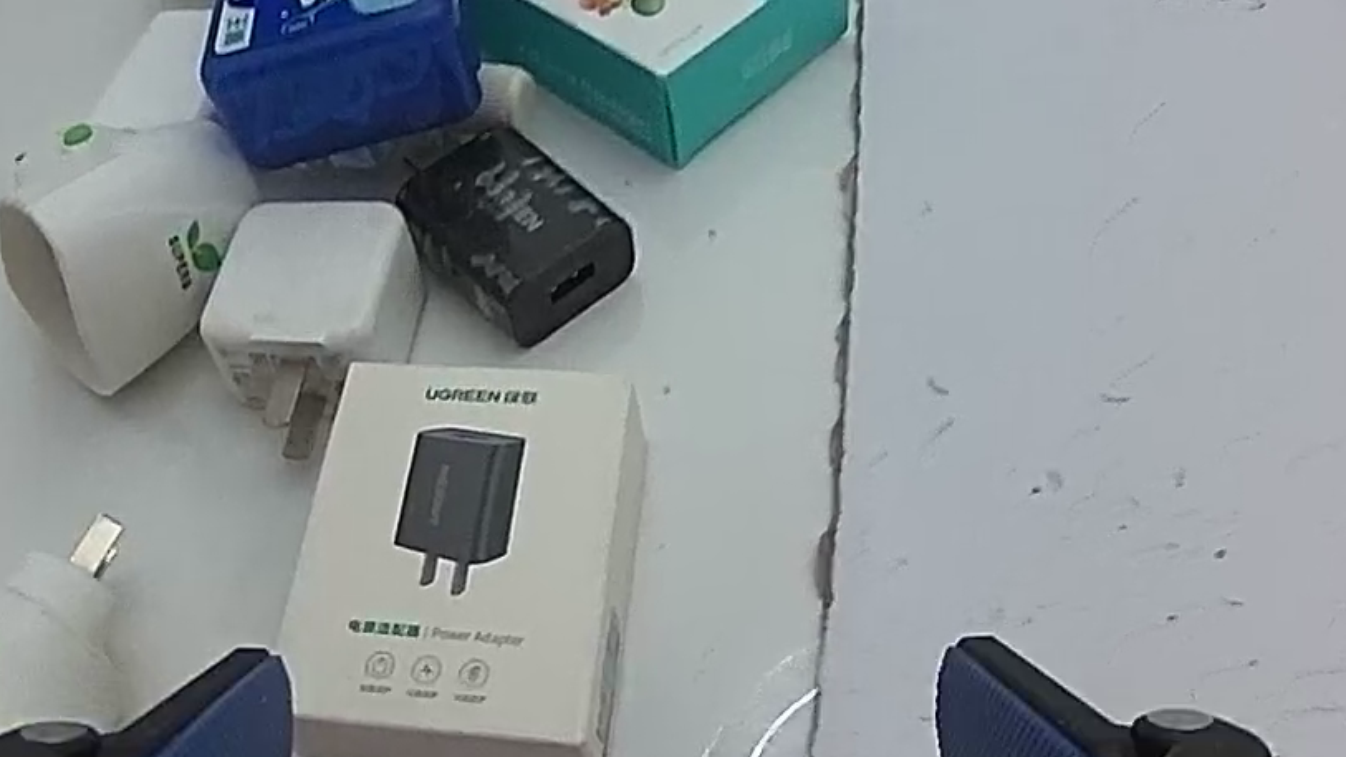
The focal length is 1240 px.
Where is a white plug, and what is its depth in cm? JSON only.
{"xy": [315, 292], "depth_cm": 25.3}
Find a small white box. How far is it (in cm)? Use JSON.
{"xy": [452, 621], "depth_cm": 20.6}
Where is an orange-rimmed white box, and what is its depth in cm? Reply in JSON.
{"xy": [1335, 360], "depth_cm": 24.3}
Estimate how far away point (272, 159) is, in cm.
27.3
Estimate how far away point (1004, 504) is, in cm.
23.5
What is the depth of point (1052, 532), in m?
0.229
